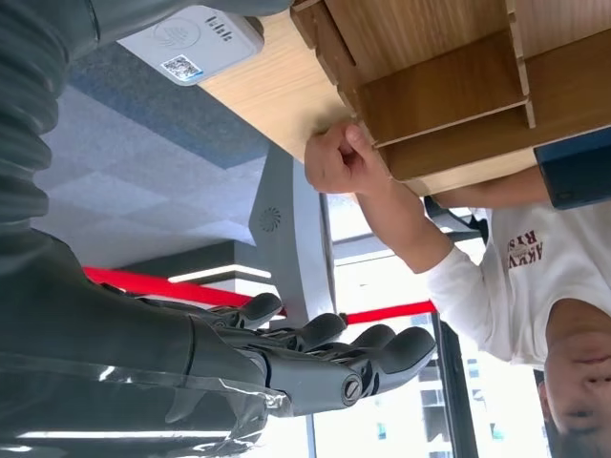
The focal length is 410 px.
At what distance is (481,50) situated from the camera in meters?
0.260

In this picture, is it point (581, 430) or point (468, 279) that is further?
point (468, 279)

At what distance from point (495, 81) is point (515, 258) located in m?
0.639

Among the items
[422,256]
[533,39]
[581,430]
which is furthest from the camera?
[422,256]

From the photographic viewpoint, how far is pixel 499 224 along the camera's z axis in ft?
2.749

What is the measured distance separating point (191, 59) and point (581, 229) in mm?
722

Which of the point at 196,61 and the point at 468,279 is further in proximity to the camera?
the point at 468,279

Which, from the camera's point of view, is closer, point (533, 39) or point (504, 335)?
point (533, 39)

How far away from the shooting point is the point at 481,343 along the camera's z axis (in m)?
0.837

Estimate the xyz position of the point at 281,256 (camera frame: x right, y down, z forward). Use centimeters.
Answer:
(-8.5, 9.9, 149.6)

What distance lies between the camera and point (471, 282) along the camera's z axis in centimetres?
79.9

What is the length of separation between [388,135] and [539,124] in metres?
0.097

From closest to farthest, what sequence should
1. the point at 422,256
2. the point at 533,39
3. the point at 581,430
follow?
1. the point at 533,39
2. the point at 581,430
3. the point at 422,256

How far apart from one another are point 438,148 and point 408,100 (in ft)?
0.131

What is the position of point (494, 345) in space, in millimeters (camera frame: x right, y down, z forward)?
(388, 241, 820)

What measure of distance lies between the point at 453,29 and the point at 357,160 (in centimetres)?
22.8

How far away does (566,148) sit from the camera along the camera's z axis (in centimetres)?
49.6

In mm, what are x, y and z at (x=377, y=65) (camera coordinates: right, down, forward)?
(51, -115, 288)

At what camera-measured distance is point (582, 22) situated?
9.67 inches

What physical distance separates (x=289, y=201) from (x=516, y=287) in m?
0.878

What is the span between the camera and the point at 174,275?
3433 mm

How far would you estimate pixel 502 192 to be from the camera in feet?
2.218

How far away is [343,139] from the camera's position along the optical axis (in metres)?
0.469
